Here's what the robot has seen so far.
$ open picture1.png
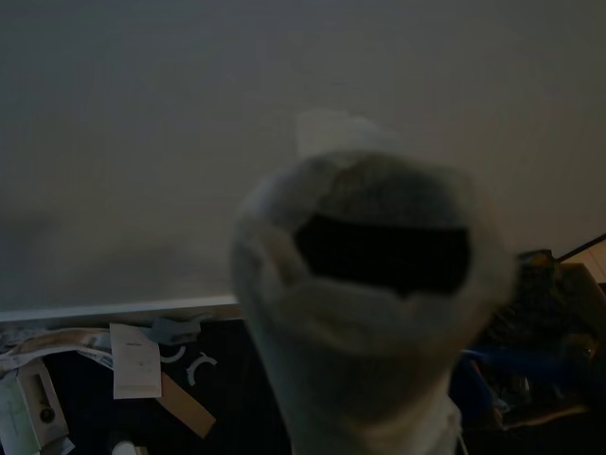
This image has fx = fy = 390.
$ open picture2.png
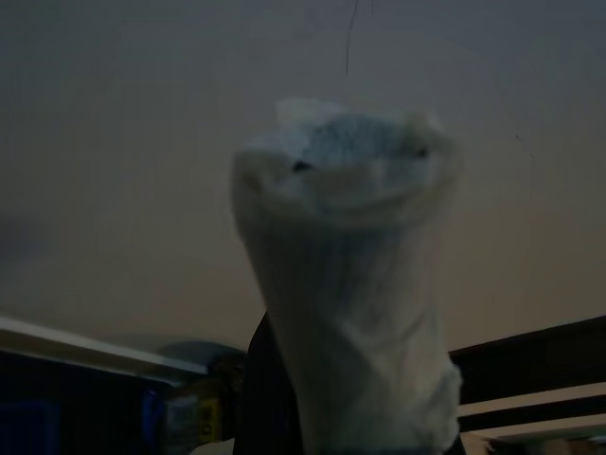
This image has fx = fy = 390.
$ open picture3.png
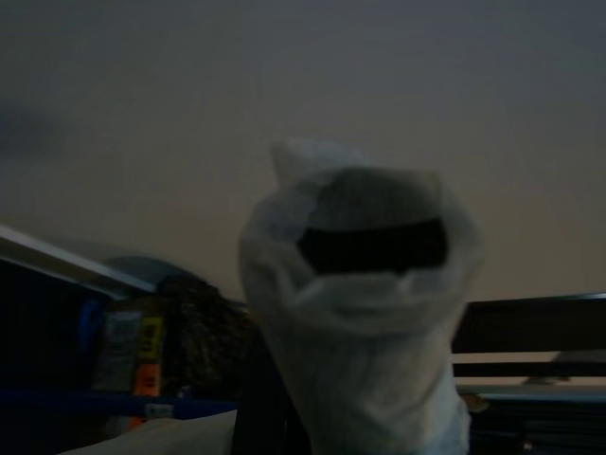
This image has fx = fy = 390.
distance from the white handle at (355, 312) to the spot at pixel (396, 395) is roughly 2.0 centimeters
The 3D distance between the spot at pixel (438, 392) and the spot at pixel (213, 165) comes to 41.4 centimeters.
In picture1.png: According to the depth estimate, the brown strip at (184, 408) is 74.4 centimeters from the camera.
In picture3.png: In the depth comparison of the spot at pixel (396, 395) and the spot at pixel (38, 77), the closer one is the spot at pixel (396, 395).
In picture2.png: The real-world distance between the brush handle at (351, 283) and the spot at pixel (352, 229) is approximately 1.1 centimeters.
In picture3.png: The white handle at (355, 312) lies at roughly 8.2 centimeters from the camera.
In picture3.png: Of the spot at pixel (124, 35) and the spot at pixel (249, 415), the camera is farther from the spot at pixel (124, 35).
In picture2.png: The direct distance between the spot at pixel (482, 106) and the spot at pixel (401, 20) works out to 12.0 centimeters.
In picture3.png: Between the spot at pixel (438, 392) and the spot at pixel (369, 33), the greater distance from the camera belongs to the spot at pixel (369, 33).
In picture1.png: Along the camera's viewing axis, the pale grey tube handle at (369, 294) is 11.0 centimeters out.
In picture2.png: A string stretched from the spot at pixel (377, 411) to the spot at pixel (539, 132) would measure 39.4 centimeters.
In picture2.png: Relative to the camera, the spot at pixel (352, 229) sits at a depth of 7.4 centimeters.
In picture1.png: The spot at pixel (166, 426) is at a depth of 72.0 centimeters.
